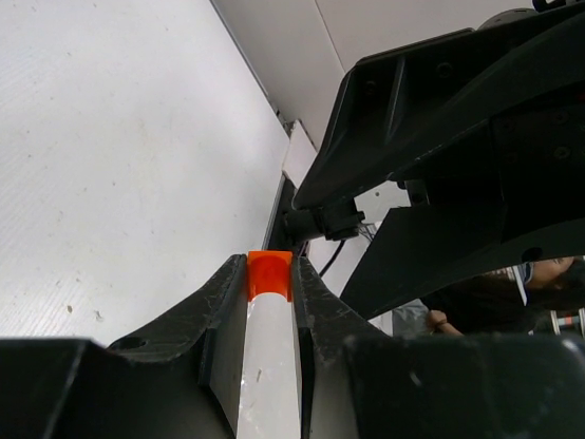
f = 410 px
Which is nearest the camera out of pixel <7, 61> and pixel <514, 115>?
Pixel <514, 115>.
Could you work out the distance between pixel <552, 249> and pixel <135, 206>?
Approx. 36 centimeters.
If you measured straight from pixel <95, 399> to pixel <469, 213> with a ruler, what would you get?
Approx. 17 centimeters.
